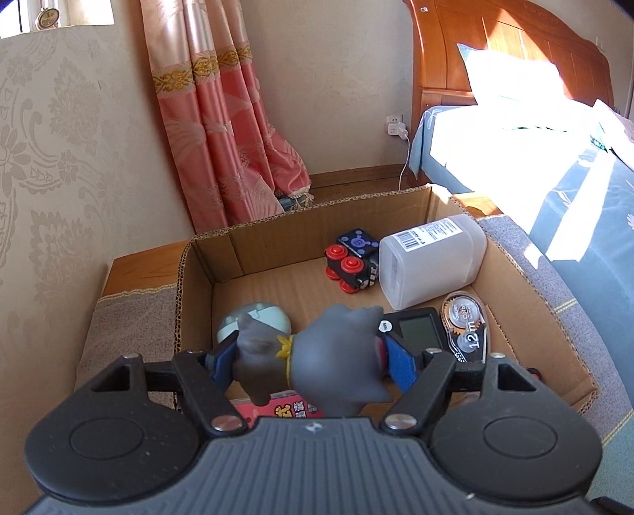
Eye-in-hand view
Estimate depth: the surface at 87,124. (in centimetres) A rough figure will do. -> roughly 31 cm
Estimate depth: the surface at 416,330. (in centimetres) A rough figure will do. -> roughly 22 cm
Estimate depth: the surface at 335,103. (in centimetres) A rough figure will do. -> roughly 117 cm
Estimate depth: the surface at 511,145. (in centimetres) A rough figure will do. -> roughly 75 cm
Estimate depth: the surface at 478,344. (in centimetres) A rough figure will do. -> roughly 20 cm
